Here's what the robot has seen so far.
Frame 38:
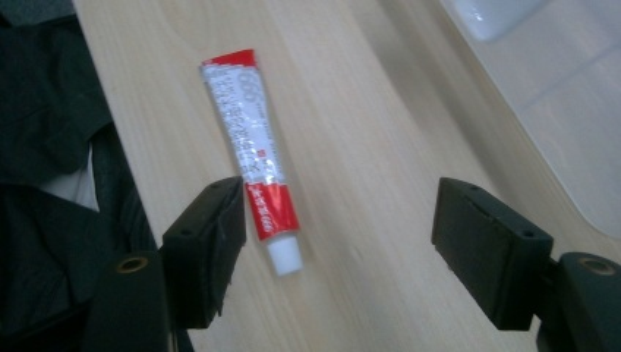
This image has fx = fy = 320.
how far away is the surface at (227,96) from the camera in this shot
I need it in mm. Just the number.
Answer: 174
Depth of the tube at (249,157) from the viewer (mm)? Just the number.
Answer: 161
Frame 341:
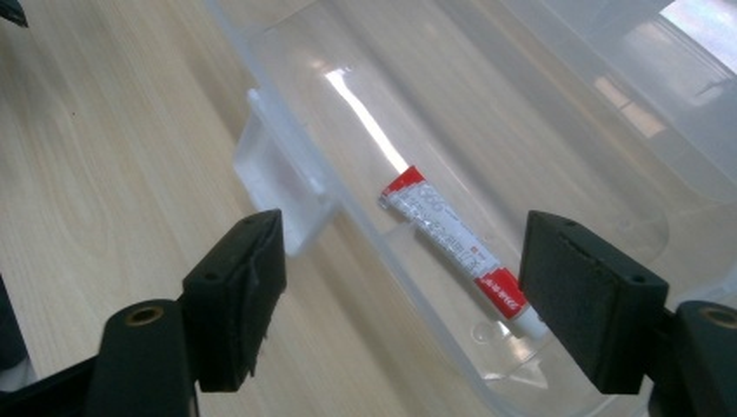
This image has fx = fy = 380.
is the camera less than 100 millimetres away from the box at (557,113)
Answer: nope
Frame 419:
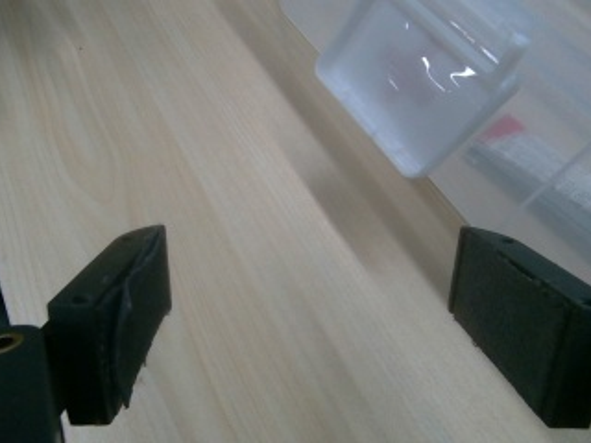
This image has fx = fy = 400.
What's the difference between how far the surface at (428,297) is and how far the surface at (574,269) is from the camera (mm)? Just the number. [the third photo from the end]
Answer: 102
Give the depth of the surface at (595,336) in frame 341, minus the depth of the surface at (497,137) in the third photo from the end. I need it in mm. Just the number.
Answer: -112
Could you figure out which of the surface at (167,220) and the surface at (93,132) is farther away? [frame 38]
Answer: surface at (93,132)
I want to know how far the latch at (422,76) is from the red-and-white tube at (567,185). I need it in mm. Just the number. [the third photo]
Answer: 98
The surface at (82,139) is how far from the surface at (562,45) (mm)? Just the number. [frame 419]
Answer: 290
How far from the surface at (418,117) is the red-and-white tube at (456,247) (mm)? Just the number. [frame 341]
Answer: 103
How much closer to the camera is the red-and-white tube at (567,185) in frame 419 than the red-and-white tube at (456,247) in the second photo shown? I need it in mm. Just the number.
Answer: 38
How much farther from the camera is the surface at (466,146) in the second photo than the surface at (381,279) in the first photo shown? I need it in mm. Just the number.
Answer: 102
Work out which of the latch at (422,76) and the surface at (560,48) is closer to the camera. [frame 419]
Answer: latch at (422,76)
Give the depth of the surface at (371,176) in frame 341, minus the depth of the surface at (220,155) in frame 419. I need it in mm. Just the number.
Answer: 45
